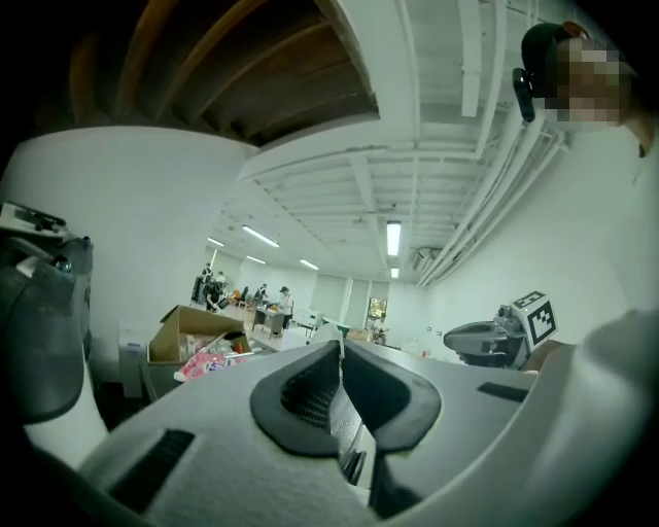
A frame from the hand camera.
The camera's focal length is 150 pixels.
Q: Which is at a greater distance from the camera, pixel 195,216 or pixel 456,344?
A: pixel 195,216
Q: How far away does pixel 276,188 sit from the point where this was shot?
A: 2.20 metres
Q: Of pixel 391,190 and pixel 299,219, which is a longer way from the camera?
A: pixel 299,219
